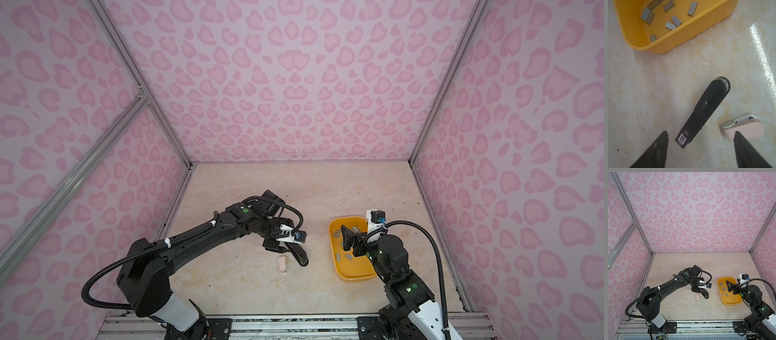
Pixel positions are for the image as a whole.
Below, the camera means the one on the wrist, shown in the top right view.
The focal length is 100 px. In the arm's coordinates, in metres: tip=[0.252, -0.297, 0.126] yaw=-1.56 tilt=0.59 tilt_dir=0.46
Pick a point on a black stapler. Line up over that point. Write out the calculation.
Black stapler: pixel (706, 103)
Going straight down, the gripper lands at: (710, 116)
Error right in the image ~ -0.007 m
Error up in the image ~ 0.019 m
Image right, in the arm's axes = (cos(yaw), sin(yaw)) = (cos(-1.56), sin(-1.56)) = (0.011, -1.000)
Image up, in the arm's axes = (-sin(yaw), cos(yaw)) = (1.000, 0.011)
Move = error right * image right + error up * image up = -0.007 * (0.011, -1.000) + 0.019 * (1.000, 0.011) = (0.019, 0.007) m
Goal = tip + move = (0.252, -0.297) + (0.019, 0.007) = (0.271, -0.290) m
Distance to move = sqrt(0.019**2 + 0.007**2) = 0.02025 m
Lined up to begin with (within 0.02 m)? 0.02025 >= 0.02, so no
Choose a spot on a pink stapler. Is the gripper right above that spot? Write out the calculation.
Pink stapler: pixel (745, 129)
Going straight down, the gripper lands at: (710, 116)
Error right in the image ~ 0.054 m
Error up in the image ~ -0.020 m
Image right, in the arm's axes = (cos(yaw), sin(yaw)) = (cos(-1.56), sin(-1.56)) = (0.011, -1.000)
Image up, in the arm's axes = (-sin(yaw), cos(yaw)) = (1.000, 0.011)
Move = error right * image right + error up * image up = 0.054 * (0.011, -1.000) + (-0.020) * (1.000, 0.011) = (-0.019, -0.054) m
Goal = tip + move = (0.252, -0.297) + (-0.019, -0.054) = (0.233, -0.351) m
Distance to move = sqrt((-0.019)**2 + (-0.054)**2) = 0.057 m
Lined up (within 0.02 m)? 0.057 >= 0.02, so no
